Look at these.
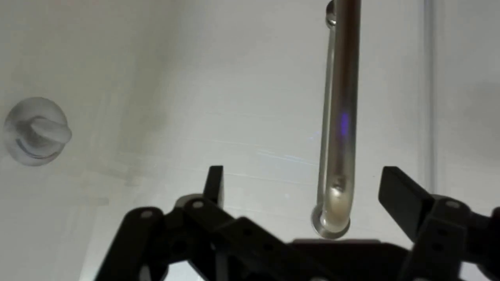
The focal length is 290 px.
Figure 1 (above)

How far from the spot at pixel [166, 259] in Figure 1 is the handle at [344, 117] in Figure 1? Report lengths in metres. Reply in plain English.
About 0.148 meters apart.

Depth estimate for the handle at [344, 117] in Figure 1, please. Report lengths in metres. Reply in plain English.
It's about 0.203 meters away.

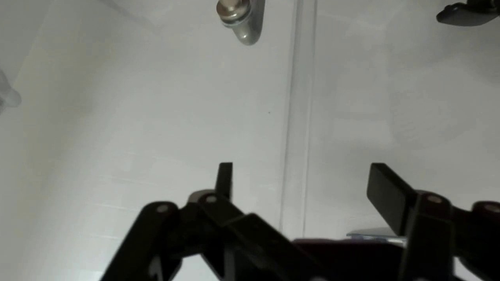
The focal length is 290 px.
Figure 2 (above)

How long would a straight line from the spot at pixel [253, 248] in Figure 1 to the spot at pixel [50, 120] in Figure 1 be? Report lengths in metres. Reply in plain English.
About 0.769 meters.

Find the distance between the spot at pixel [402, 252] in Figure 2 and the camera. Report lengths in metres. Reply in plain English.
0.092 meters.

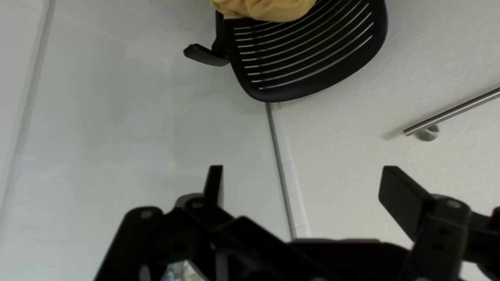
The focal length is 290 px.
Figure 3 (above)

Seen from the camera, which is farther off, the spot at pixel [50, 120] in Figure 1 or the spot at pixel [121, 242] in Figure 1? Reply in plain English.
My answer is the spot at pixel [50, 120] in Figure 1.

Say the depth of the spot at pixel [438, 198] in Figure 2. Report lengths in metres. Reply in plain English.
Roughly 0.119 meters.

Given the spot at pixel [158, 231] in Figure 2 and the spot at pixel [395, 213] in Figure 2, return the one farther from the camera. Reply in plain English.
It would be the spot at pixel [395, 213] in Figure 2.

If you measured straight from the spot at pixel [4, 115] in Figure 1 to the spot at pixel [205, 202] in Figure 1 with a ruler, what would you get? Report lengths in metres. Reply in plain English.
Close to 0.747 meters.

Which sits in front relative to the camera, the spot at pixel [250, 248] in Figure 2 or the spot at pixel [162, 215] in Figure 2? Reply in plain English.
The spot at pixel [250, 248] in Figure 2, by the look of it.

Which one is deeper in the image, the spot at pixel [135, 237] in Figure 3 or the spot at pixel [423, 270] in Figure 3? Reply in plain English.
The spot at pixel [135, 237] in Figure 3, I'd say.

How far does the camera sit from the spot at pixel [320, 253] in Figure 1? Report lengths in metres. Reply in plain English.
The camera is 0.094 meters from the spot at pixel [320, 253] in Figure 1.

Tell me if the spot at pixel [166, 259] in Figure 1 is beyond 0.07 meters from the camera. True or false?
True.

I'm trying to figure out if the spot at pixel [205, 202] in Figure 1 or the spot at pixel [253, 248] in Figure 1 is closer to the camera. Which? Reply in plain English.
the spot at pixel [253, 248] in Figure 1

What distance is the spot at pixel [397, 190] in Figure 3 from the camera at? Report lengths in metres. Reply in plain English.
I'd estimate 0.142 meters.

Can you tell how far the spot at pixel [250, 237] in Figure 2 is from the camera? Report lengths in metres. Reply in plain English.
Around 0.089 meters.

